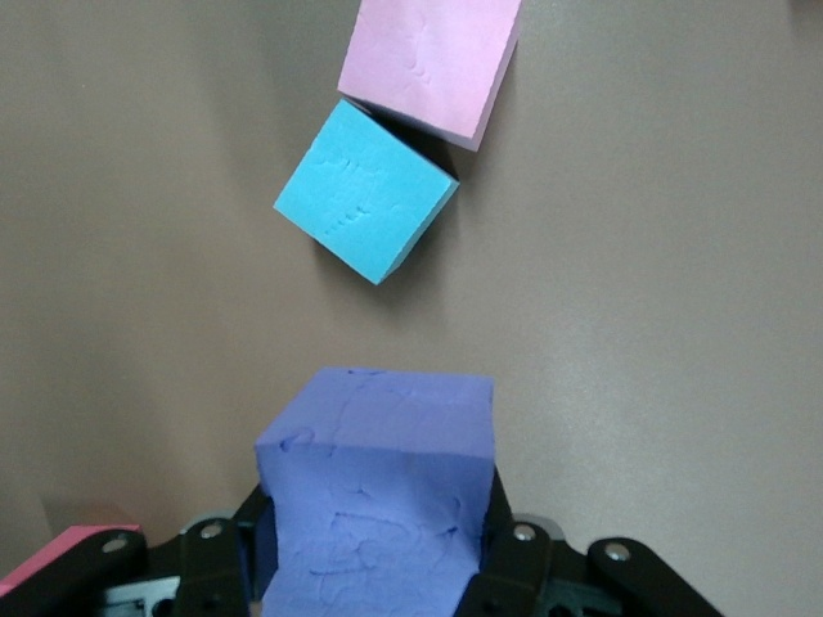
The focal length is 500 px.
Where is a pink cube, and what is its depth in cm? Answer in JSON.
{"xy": [431, 62], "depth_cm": 20.6}
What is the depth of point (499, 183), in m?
0.271
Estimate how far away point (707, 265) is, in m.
0.265
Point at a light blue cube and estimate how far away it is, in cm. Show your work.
Position in the image: (367, 192)
Endpoints: (323, 246), (400, 142)
Apparent span = sqrt((400 - 323)^2 + (246 - 142)^2) = 129 px
True span ≈ 5.8 cm
Depth = focal length * true span / apparent span = 500 * 5.8 / 129 = 22.5 cm
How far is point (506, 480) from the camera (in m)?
0.311
